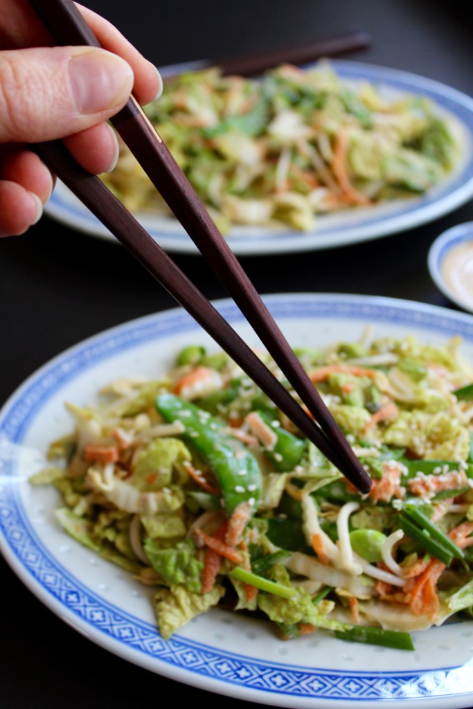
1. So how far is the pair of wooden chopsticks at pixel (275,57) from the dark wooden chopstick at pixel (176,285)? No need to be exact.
0.48 meters
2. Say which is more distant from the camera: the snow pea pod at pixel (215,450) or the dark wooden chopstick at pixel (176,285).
the snow pea pod
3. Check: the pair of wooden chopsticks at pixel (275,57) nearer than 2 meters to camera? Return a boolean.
true
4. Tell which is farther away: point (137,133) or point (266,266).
point (266,266)
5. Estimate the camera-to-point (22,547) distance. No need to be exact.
0.42 meters
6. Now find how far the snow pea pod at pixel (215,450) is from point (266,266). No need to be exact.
0.19 meters
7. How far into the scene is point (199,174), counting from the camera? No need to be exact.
0.65 meters
